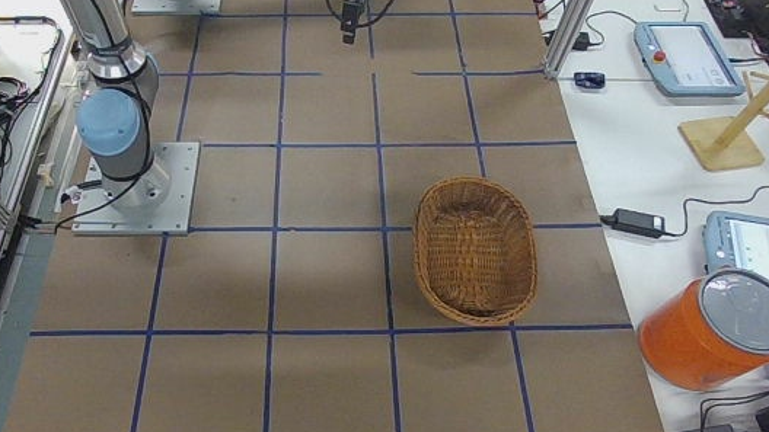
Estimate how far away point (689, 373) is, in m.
1.014
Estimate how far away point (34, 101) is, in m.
2.292
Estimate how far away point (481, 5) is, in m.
1.561
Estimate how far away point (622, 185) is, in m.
1.334
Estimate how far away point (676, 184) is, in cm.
133.4
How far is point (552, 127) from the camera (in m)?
1.325
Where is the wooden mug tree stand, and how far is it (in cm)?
(721, 144), 136.7 cm
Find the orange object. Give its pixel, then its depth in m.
(720, 328), 0.920 m
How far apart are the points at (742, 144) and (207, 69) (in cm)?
140.1
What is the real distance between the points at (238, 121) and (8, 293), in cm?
126.8
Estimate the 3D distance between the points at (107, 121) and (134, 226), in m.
0.246
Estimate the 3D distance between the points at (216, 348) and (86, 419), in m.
0.261
